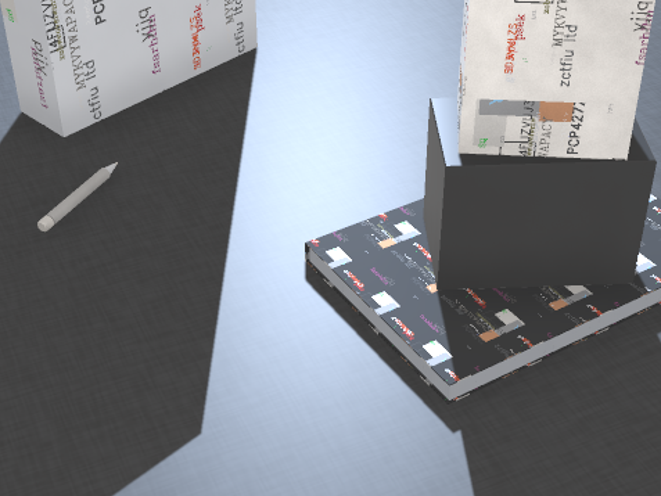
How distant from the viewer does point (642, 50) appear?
62.0 centimetres

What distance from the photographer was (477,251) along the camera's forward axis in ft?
2.282

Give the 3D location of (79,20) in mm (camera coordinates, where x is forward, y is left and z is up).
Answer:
(845, 180, 163)

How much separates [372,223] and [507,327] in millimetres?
129

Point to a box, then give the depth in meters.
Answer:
[531,214], 0.681 meters

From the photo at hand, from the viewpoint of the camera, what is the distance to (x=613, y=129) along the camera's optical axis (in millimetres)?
651

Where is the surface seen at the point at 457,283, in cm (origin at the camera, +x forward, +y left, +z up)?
(71.0, -7.7, -2.1)

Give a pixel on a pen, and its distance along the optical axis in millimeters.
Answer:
(75, 198), 806 millimeters

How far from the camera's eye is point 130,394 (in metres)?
0.665

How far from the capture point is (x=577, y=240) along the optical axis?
2.277 ft

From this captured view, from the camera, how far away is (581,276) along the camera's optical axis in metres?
0.711

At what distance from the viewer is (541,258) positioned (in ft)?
2.300

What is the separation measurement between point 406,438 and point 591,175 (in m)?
0.182

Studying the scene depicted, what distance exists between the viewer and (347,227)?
2.507 feet

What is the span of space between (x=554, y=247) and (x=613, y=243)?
0.035 m

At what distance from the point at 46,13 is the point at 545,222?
0.381m
